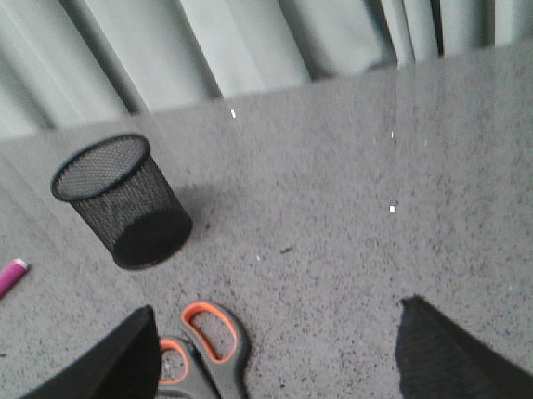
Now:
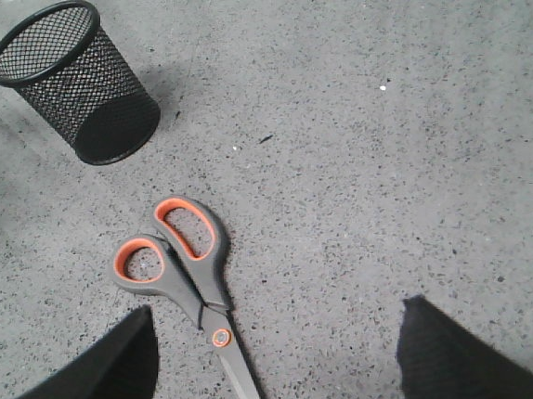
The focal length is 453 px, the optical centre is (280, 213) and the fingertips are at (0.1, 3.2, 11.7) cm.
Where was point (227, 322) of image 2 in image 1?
out of view
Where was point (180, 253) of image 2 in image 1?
[203, 355]
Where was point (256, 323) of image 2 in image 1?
out of view
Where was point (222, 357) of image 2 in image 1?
out of view
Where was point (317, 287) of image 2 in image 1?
[333, 393]
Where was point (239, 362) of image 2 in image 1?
out of view
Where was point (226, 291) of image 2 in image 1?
[245, 395]
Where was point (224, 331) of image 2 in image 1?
out of view
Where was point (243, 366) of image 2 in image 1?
out of view
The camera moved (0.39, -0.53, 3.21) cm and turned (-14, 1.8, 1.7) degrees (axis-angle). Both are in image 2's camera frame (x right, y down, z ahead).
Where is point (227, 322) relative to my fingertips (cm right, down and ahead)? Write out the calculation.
Match in image 1: out of view, so can't triangulate
Estimated depth ~ 26.8 cm
Right of the camera = (x - centre x) * depth / focal length = (227 - 280) * 26.8 / 453 = -3.1 cm
Down from the camera = (y - centre y) * depth / focal length = (322 - 213) * 26.8 / 453 = 6.4 cm
Offset = (right, down, depth) - fingertips = (-3.1, 6.4, 26.8) - (0.1, 3.2, 11.7) = (-3.2, 3.2, 15.1) cm
Between the fingers? no
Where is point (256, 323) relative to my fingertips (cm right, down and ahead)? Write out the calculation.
Match in image 1: out of view, so can't triangulate
Estimated depth ~ 27.1 cm
Right of the camera = (x - centre x) * depth / focal length = (256 - 280) * 27.1 / 453 = -1.4 cm
Down from the camera = (y - centre y) * depth / focal length = (323 - 213) * 27.1 / 453 = 6.6 cm
Offset = (right, down, depth) - fingertips = (-1.4, 6.6, 27.1) - (0.1, 3.2, 11.7) = (-1.5, 3.4, 15.4) cm
Between the fingers? no
